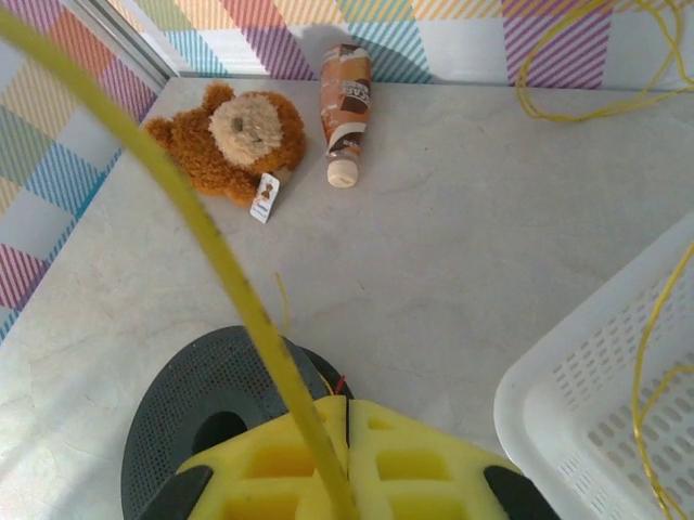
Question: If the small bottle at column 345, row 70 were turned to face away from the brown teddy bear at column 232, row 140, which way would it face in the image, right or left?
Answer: right

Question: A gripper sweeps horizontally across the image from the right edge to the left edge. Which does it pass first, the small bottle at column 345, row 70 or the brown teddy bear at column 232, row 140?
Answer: the small bottle

